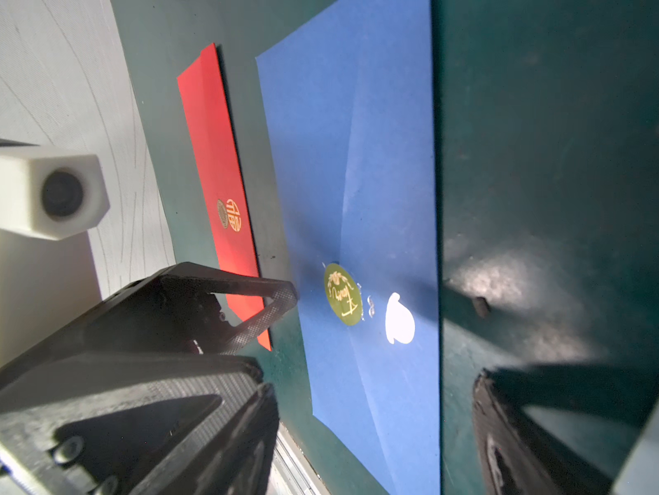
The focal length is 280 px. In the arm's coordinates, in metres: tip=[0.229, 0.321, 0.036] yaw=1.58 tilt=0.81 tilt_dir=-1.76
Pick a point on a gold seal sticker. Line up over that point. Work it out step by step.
Gold seal sticker: at (342, 291)
Going straight down, the gripper lands at: (418, 360)
Gap right in the image ≈ -0.048 m
Gap up in the image ≈ 0.011 m
Image right, in the arm's axes = (cos(yaw), sin(yaw)) = (cos(1.58), sin(1.58)) = (-0.009, 1.000)
Image up, in the arm's axes = (-sin(yaw), cos(yaw)) = (-1.000, -0.009)
Move = gap right × image right + gap up × image up = -0.048 × (-0.009, 1.000) + 0.011 × (-1.000, -0.009) = (-0.011, -0.048) m
New position = tip + move = (0.229, 0.321) + (-0.011, -0.048) = (0.218, 0.273) m
Distance to move = √((-0.011)² + (-0.048)²) = 0.049 m
Lined up before the move (within 0.02 m)? 0.049 ≥ 0.02, so no
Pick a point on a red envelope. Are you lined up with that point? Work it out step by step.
Red envelope: at (202, 91)
Going straight down, the gripper lands at: (418, 360)
Gap right in the image ≈ -0.213 m
Gap up in the image ≈ 0.115 m
Image right, in the arm's axes = (cos(yaw), sin(yaw)) = (cos(1.58), sin(1.58)) = (-0.009, 1.000)
Image up, in the arm's axes = (-sin(yaw), cos(yaw)) = (-1.000, -0.009)
Move = gap right × image right + gap up × image up = -0.213 × (-0.009, 1.000) + 0.115 × (-1.000, -0.009) = (-0.113, -0.214) m
New position = tip + move = (0.229, 0.321) + (-0.113, -0.214) = (0.116, 0.107) m
Distance to move = √((-0.113)² + (-0.214)²) = 0.242 m
Lined up (within 0.02 m)? 0.242 ≥ 0.02, so no
